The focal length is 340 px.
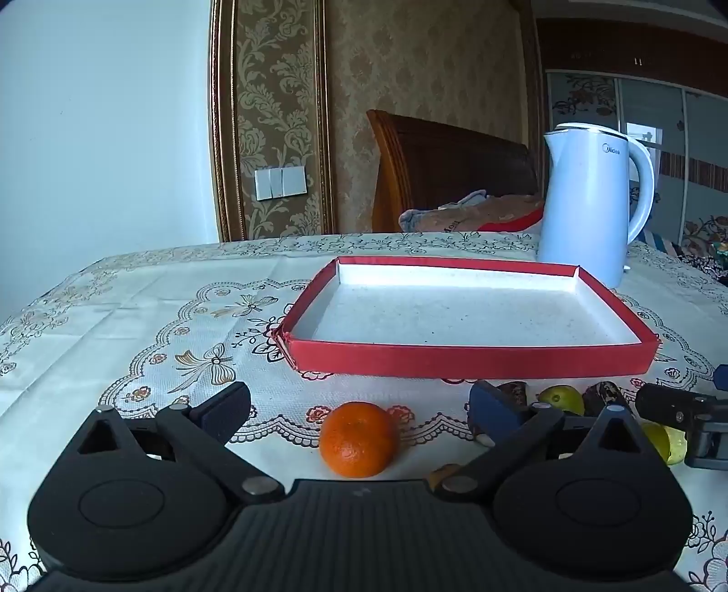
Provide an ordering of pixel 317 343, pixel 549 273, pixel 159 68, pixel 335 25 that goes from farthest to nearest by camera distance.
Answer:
1. pixel 335 25
2. pixel 159 68
3. pixel 549 273
4. pixel 317 343

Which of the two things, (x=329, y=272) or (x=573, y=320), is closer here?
(x=573, y=320)

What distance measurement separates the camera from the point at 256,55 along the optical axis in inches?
30.63

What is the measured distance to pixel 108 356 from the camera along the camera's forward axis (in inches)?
10.89

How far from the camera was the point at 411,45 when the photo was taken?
1253 millimetres

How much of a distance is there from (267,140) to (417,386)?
91.5 centimetres

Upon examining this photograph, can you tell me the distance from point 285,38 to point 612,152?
979 millimetres

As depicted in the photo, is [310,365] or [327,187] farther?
[327,187]

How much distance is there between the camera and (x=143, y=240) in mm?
816

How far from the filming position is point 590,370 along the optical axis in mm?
226

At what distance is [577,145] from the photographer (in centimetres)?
36.7

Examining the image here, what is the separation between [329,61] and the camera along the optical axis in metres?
1.007

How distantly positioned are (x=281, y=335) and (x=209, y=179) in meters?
0.770

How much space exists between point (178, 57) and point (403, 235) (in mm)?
804

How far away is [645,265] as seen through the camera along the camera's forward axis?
50.3 cm

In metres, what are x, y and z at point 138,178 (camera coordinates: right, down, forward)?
(-0.608, -0.343, 0.747)

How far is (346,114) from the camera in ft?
3.728

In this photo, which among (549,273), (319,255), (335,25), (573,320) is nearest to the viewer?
(573,320)

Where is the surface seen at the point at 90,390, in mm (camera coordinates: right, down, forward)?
(-240, 78, 225)

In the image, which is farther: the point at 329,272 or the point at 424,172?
the point at 424,172

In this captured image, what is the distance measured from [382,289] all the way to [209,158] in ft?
2.308

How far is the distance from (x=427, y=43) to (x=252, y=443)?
1.836m

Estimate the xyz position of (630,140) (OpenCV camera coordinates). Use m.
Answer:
(0.415, -0.249, 0.354)
